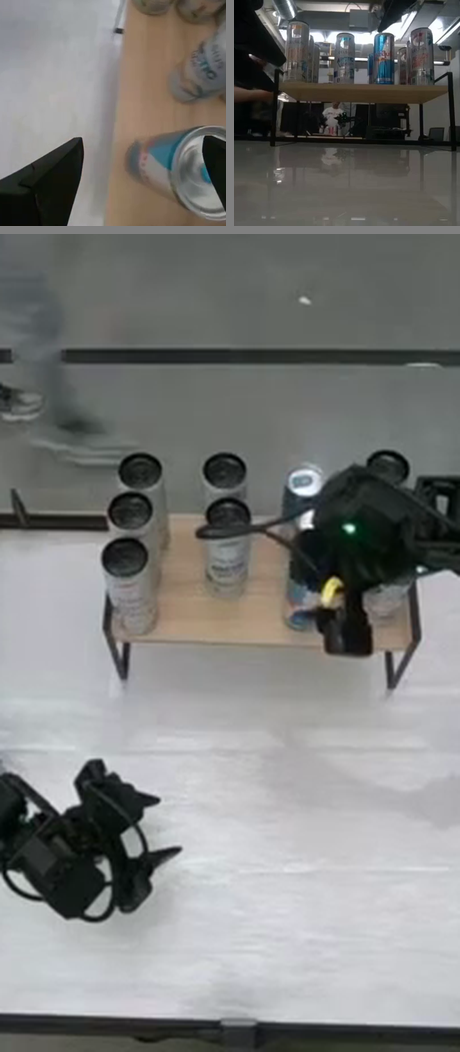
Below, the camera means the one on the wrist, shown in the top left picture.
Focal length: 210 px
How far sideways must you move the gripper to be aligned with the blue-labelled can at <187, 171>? Probably 28 mm to the right.
